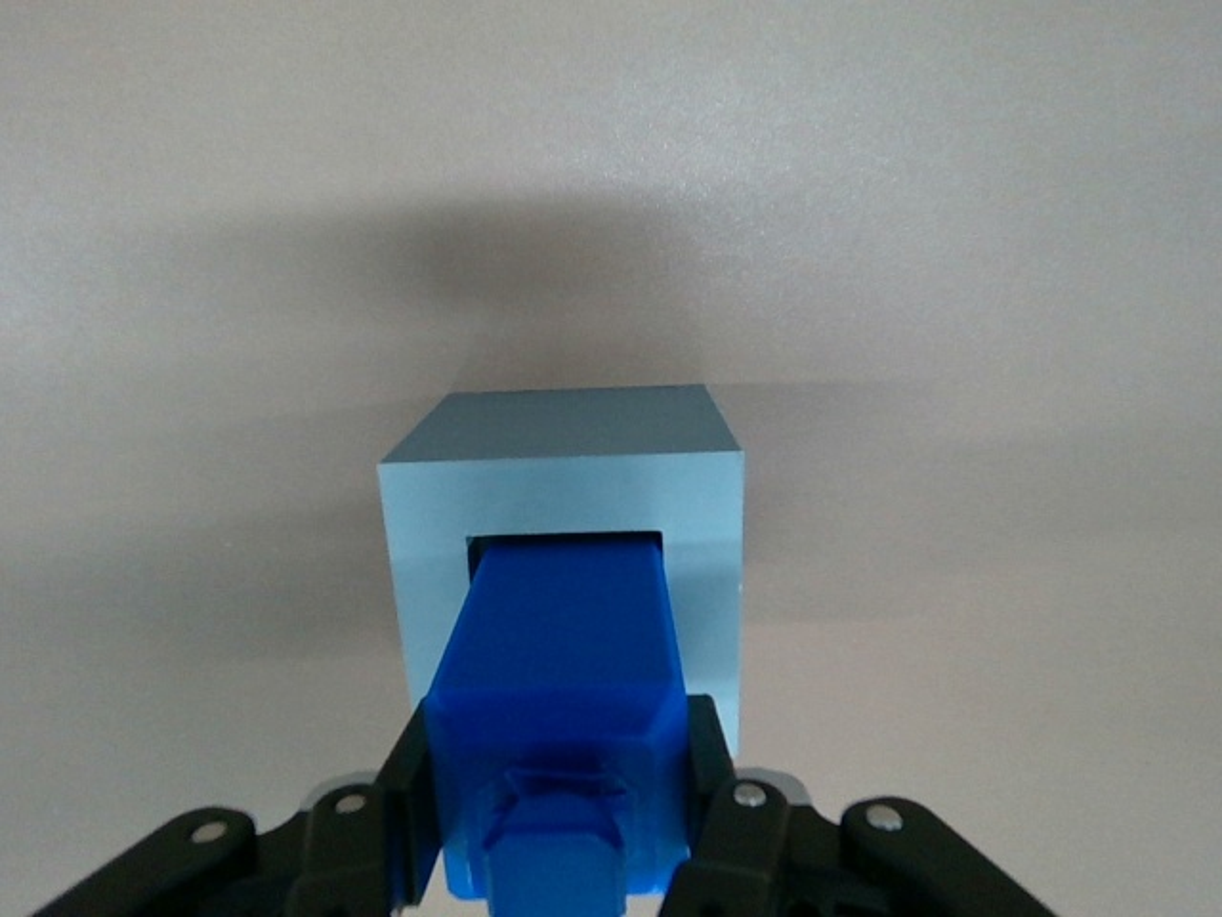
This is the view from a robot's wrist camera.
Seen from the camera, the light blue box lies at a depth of 18.2 cm.
